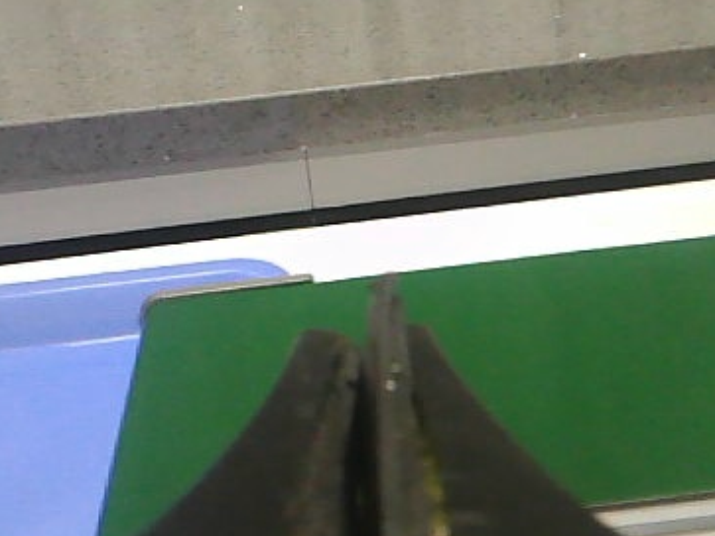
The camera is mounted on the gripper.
So which is further, the green conveyor belt at pixel [599, 349] or the point at [365, 483]?
(A) the point at [365, 483]
(B) the green conveyor belt at pixel [599, 349]
Answer:
(B)
How far off is the point at [503, 436] from whoever took this picture?
(A) 0.14 m
(B) 0.04 m
(C) 0.09 m
(D) 0.06 m
Answer:
(C)
Tell me how far it is between the green conveyor belt at pixel [599, 349] and the point at [615, 201].
(A) 1.06 m
(B) 0.53 m
(C) 0.13 m
(D) 0.26 m
Answer:
(D)
The point at [392, 105] further away than the point at [329, 517]?
(A) Yes
(B) No
Answer:
(A)
How far is the point at [459, 215] from where the picture was taken?
(A) 0.26 m
(B) 0.62 m
(C) 0.17 m
(D) 0.40 m
Answer:
(B)
Estimate the real-world distance between the point at [329, 517] and the point at [392, 105].
(A) 0.88 m
(B) 0.18 m
(C) 0.31 m
(D) 0.52 m
Answer:
(D)
Say how much deeper the point at [615, 201] sits than the point at [455, 434].
(A) 0.92 m
(B) 1.60 m
(C) 0.54 m
(D) 2.76 m
Answer:
(C)
how far is the point at [503, 436] from the point at [365, 483] in real life
(in metres) No need to be exact.
Answer:
0.02 m
